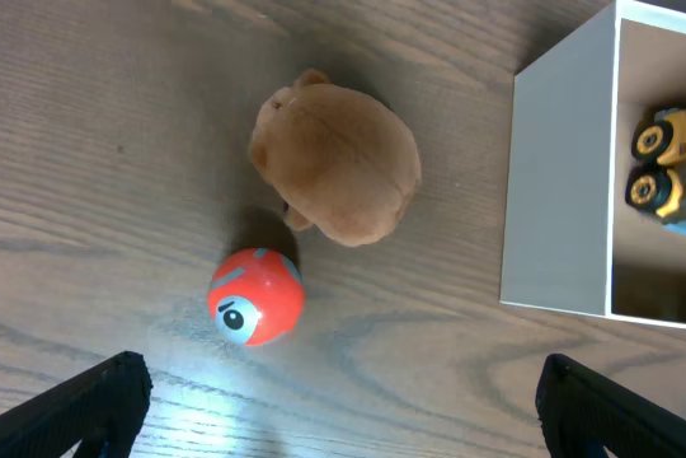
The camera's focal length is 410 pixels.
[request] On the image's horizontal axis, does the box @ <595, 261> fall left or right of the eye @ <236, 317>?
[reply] right
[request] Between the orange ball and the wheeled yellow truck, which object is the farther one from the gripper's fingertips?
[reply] the wheeled yellow truck
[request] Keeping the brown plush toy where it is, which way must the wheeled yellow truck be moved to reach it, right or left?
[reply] left
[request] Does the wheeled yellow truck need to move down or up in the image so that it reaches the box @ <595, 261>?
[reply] down
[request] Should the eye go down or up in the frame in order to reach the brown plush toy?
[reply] up
